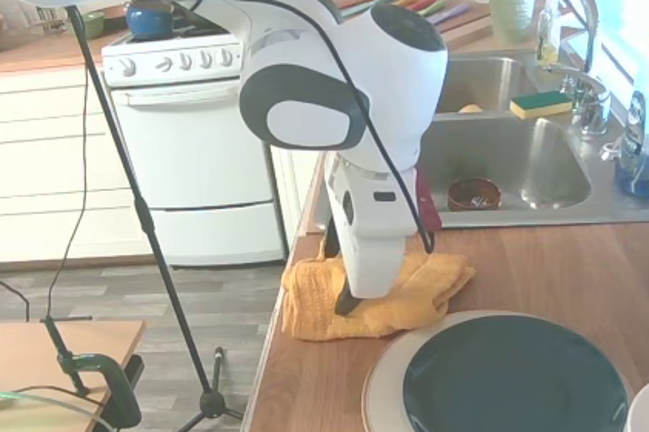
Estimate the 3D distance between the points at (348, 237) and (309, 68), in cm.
19.7
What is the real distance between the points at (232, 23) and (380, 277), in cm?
28.1
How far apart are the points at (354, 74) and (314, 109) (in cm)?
4.4
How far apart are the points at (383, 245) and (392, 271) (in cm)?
3.1
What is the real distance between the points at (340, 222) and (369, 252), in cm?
9.7
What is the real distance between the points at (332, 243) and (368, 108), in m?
0.27
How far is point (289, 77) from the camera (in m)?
0.48
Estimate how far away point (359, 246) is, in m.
0.56
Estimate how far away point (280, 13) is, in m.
0.54
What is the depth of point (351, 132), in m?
0.51
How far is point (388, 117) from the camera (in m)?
0.51
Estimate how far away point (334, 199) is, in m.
0.68
